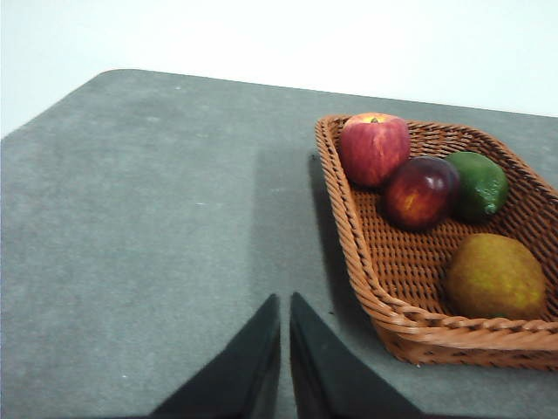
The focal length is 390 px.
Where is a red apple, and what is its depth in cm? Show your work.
Location: (375, 147)
Edges: (374, 113), (374, 188)
Span in pixels = 188 − 113 = 75 px
Real span ≈ 7.4 cm
Depth = focal length × real span / span in pixels = 390 × 7.4 / 75 = 38.5 cm
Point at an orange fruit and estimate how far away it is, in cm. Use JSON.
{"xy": [496, 277], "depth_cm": 24.3}
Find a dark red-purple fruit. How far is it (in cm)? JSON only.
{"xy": [418, 193], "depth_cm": 32.0}
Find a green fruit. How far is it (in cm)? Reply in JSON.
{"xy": [476, 184], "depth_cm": 34.3}
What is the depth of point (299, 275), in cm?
29.9
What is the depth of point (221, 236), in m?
0.327
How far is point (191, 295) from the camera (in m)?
0.270
